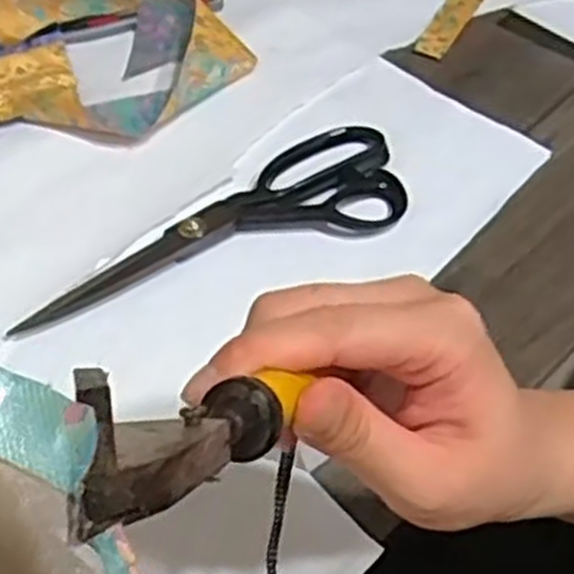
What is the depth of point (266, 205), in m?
0.50
